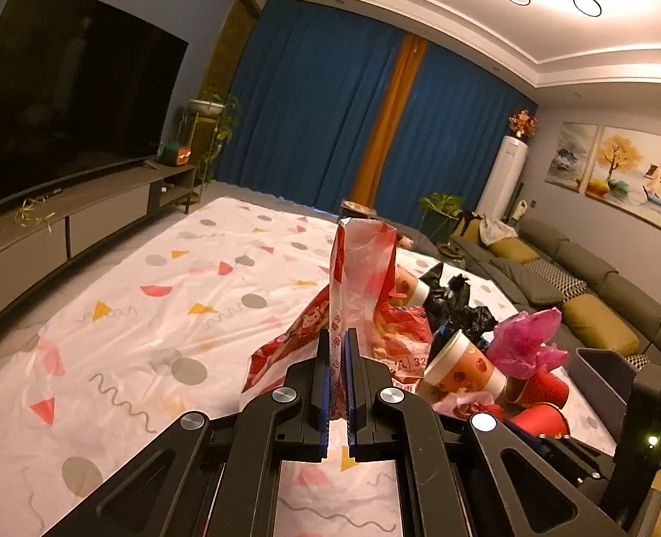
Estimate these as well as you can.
Q: Is there a red-and-white plastic bag in view? Answer in JSON.
A: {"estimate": true}
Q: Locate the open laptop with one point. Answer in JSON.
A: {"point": null}
Q: How far away from the viewer does the patterned tablecloth @ (157, 326) sit? I need it in cm. Answer in JSON.
A: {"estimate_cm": 25.3}
